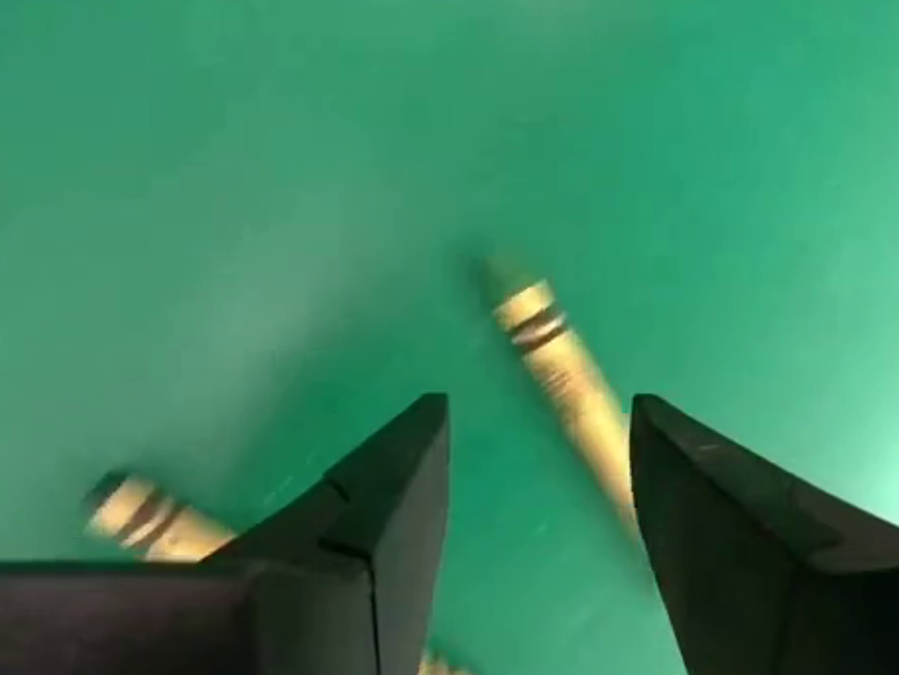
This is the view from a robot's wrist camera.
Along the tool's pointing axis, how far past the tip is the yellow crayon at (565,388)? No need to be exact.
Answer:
Approx. 3 cm.
